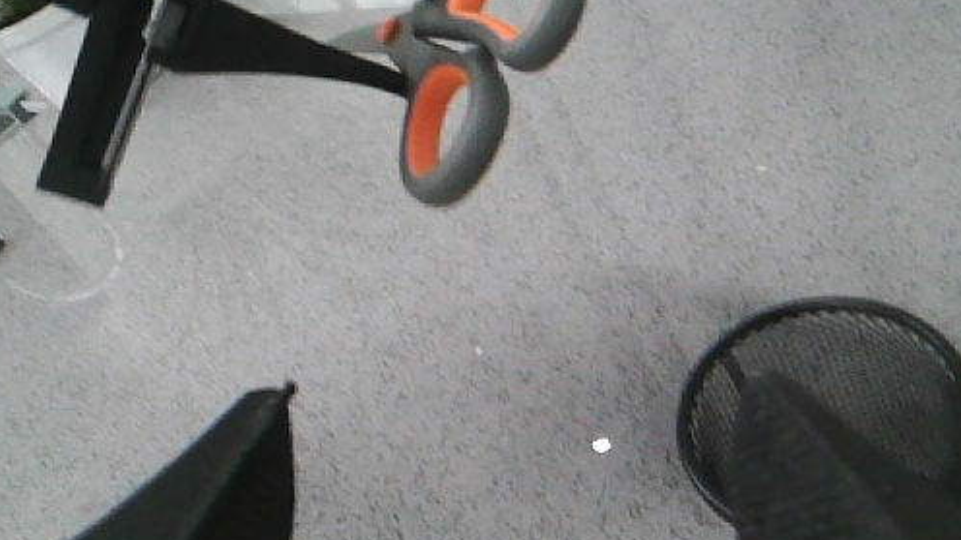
From fingertips to the scissors, what's the distance (meters)? Answer: 0.135 m
